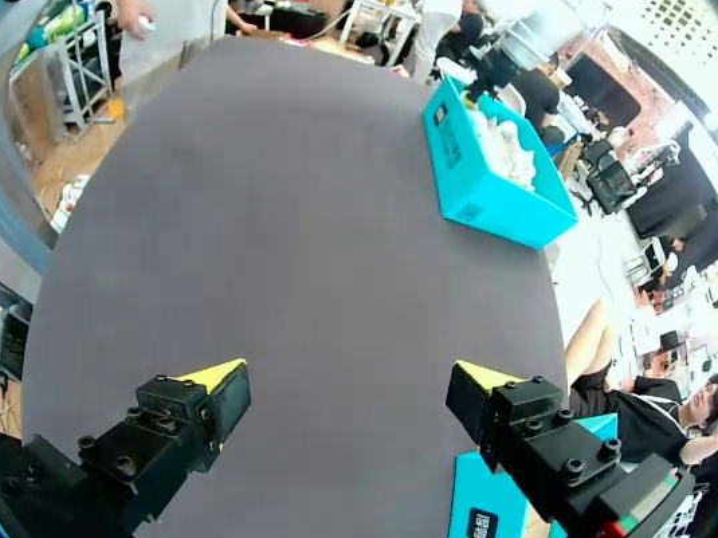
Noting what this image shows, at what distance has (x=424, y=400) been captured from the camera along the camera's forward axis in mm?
352

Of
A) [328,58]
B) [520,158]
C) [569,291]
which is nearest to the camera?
[520,158]

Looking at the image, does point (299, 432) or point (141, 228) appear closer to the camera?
point (299, 432)

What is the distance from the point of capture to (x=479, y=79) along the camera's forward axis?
1.587 ft

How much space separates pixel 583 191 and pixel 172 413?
4330 millimetres

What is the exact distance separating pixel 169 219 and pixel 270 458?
33.9cm

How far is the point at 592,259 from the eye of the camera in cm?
136.1

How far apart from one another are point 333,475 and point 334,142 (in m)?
0.539

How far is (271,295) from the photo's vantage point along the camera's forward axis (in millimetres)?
343

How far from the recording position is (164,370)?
25.6 cm

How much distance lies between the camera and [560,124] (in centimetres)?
208.4

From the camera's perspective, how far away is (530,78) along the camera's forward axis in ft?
4.046

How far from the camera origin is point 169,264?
0.308m

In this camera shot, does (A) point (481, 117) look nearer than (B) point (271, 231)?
No

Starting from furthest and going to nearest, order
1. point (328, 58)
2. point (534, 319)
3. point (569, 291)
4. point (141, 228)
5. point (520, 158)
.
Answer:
point (569, 291) → point (328, 58) → point (520, 158) → point (534, 319) → point (141, 228)

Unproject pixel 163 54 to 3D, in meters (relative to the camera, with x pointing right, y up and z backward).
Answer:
(-0.607, 0.670, -0.523)

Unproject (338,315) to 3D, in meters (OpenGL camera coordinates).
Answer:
(-0.026, -0.061, -0.363)

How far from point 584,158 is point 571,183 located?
1.665ft

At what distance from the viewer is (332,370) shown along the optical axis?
1.083ft

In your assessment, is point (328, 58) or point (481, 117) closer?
point (481, 117)

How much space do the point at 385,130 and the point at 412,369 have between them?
0.489m

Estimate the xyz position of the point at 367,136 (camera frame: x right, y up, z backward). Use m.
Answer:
(0.018, 0.275, -0.541)

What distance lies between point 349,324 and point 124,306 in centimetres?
30.1
